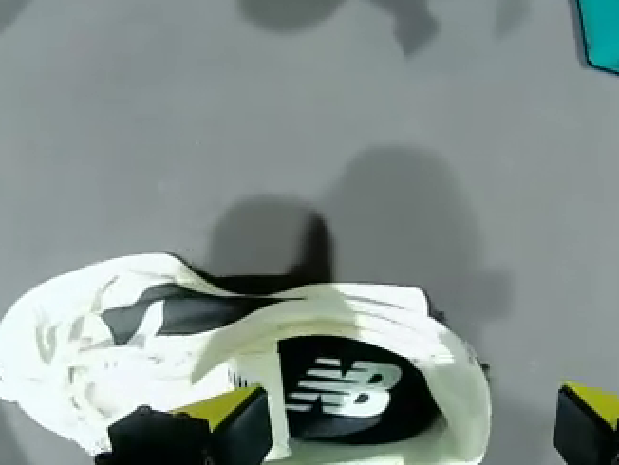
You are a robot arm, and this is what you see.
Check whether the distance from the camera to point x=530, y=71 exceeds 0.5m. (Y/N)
N
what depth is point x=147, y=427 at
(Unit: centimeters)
around 7.6cm
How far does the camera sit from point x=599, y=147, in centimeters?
around 23.7cm
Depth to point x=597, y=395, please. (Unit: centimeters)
around 7.5cm
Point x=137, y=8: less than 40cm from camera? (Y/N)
Y
